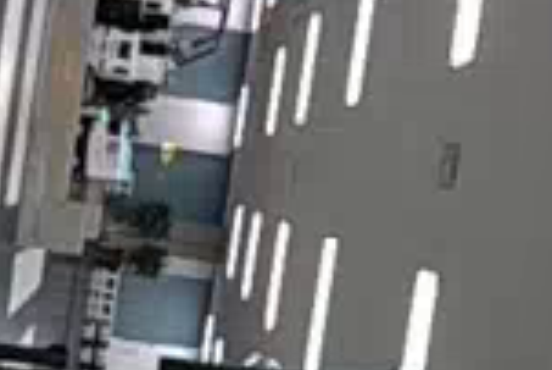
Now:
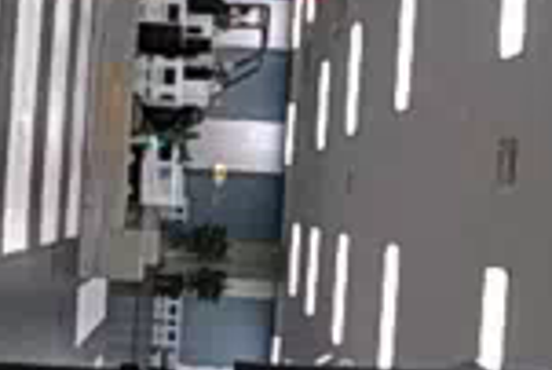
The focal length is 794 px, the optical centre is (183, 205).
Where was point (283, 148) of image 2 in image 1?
[233, 130]
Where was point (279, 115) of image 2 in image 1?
[232, 97]
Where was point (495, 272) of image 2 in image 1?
[427, 275]
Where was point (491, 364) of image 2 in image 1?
out of view
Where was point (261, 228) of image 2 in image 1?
[205, 208]
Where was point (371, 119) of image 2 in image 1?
[321, 110]
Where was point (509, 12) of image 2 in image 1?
[464, 21]
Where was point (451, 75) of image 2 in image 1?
[402, 76]
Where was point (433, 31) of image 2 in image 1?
[389, 30]
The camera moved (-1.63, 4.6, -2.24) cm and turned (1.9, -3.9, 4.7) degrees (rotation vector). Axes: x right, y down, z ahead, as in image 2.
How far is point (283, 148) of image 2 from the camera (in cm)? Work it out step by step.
Match in image 1: (233, 130)
Lens distortion: small
Corrected for the turn = (233, 130) rotated by (-1.9, 3.9, -4.7) degrees = (282, 150)
Disparity in y = 150 - 148 = 2 px, too small to triangulate
Estimated depth ≈ 1362.1 cm
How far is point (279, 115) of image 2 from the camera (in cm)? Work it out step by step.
Match in image 1: (232, 97)
Lens distortion: small
Corrected for the turn = (232, 97) rotated by (-1.9, 3.9, -4.7) degrees = (278, 117)
Disparity in y = 117 - 115 = 2 px, too small to triangulate
Estimated depth ≈ 1361.9 cm
